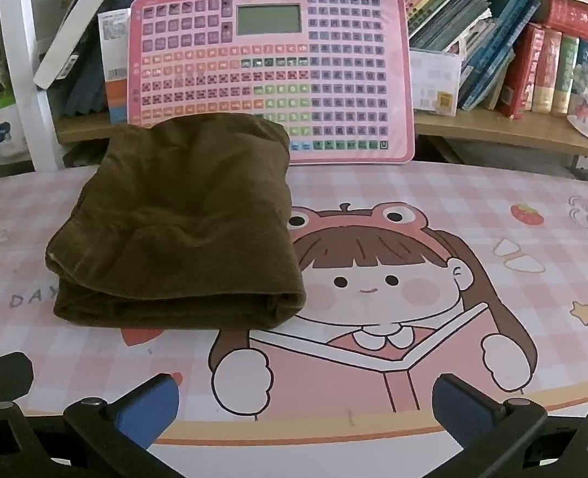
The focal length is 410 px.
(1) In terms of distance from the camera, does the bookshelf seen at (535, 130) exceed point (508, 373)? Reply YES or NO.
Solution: YES
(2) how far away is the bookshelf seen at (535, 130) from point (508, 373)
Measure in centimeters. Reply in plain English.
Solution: From point (508, 373) to the bookshelf seen at (535, 130) it is 39.9cm.
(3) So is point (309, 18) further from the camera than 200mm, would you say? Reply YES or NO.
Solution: YES
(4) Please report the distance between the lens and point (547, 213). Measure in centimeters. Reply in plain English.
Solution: From the lens, point (547, 213) is about 36.3cm away.
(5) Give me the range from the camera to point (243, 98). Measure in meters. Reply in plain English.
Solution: Relative to the camera, point (243, 98) sits at a depth of 0.410m.
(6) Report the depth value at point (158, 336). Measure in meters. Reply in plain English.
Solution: From the viewpoint of this photo, point (158, 336) is 0.238m away.
